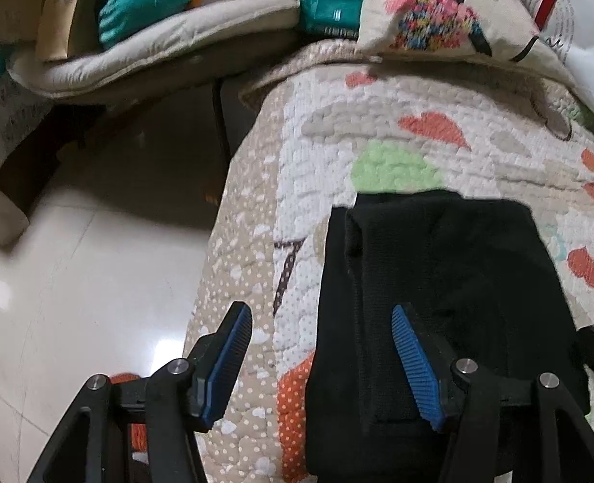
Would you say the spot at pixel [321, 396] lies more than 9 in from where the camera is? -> No.
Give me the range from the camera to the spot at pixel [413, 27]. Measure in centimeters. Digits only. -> 30.7
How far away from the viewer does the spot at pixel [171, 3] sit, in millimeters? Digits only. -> 347
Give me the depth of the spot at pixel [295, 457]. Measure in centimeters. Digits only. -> 14.5
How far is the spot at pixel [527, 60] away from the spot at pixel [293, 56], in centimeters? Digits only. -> 37.7
